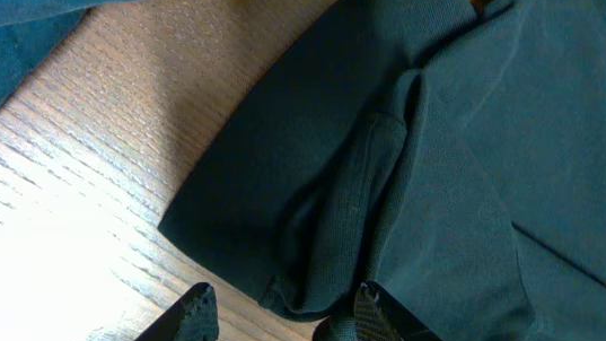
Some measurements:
Along the camera's viewing axis, pixel [388, 255] is 201 mm out.
The camera sees pixel [559, 323] at a depth of 275 mm.
In the real scene, pixel [58, 281] and pixel [72, 15] are separated by 113 mm, point to point.
The picture puts pixel [72, 15] at a depth of 131 mm.
